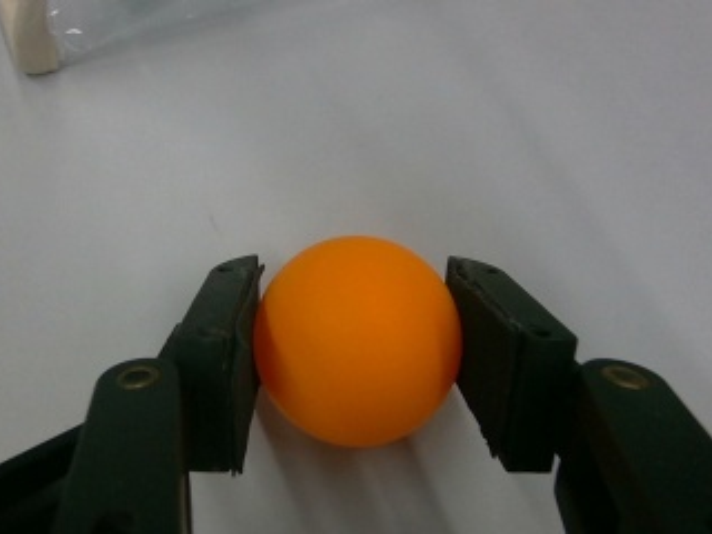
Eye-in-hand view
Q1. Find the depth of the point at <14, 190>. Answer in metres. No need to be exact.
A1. 0.12 m

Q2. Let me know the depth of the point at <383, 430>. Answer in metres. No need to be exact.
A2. 0.07 m

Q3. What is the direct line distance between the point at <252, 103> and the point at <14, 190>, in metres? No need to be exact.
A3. 0.07 m

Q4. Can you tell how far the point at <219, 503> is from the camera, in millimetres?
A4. 99 mm

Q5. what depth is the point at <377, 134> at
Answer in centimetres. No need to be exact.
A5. 13 cm

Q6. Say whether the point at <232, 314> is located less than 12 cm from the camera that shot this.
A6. yes

